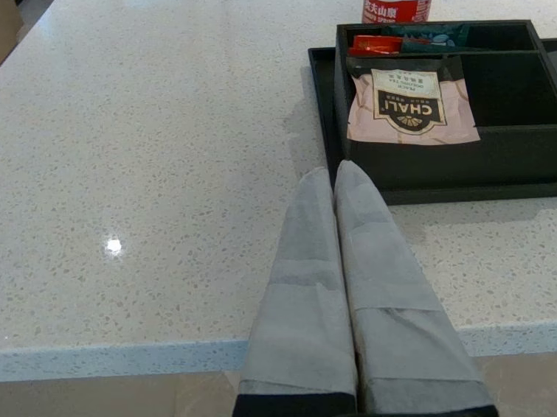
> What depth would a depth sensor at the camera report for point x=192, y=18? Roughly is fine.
62 cm
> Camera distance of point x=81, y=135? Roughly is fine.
45 cm
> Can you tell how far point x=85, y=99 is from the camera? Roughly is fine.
49 cm
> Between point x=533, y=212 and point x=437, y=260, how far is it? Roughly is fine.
9 cm
